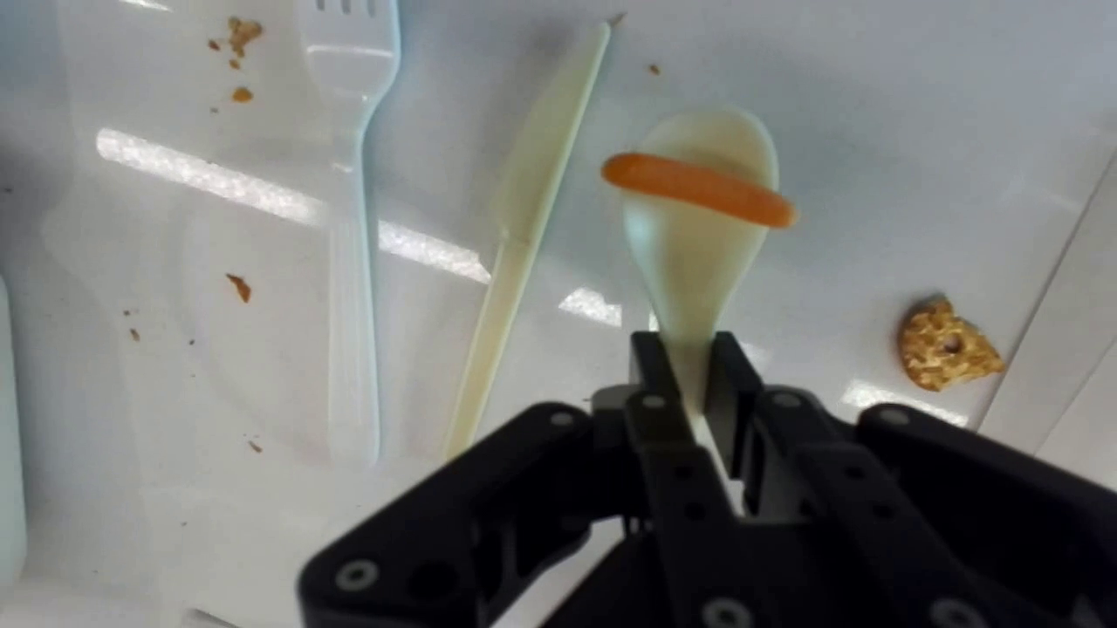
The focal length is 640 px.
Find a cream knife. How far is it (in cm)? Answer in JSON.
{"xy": [525, 194], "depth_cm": 19.2}
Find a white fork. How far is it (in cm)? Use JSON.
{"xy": [351, 27], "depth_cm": 17.1}
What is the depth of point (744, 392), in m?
0.14
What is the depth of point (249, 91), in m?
0.18
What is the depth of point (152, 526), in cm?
23.1
